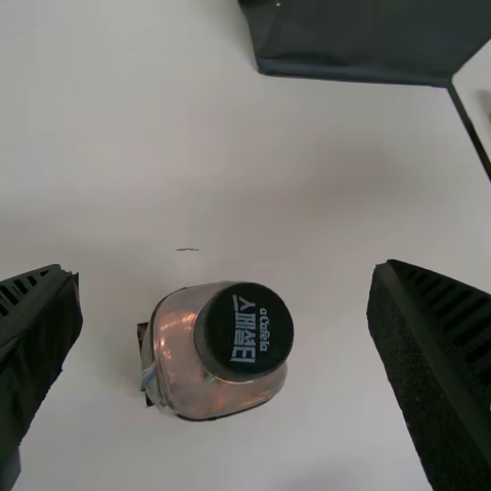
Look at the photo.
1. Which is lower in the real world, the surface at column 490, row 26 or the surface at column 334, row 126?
The surface at column 334, row 126 is lower.
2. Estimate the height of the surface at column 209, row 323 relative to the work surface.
Its height is 172 mm.
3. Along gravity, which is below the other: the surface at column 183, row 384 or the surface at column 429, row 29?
It's the surface at column 429, row 29.
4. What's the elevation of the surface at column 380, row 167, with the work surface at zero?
It's 0 mm up.
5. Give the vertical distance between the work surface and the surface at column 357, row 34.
It's 63 mm up.
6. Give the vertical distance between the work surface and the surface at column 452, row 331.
It's 251 mm up.
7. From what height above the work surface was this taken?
The camera is at 319 mm.
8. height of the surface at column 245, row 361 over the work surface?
Its height is 173 mm.
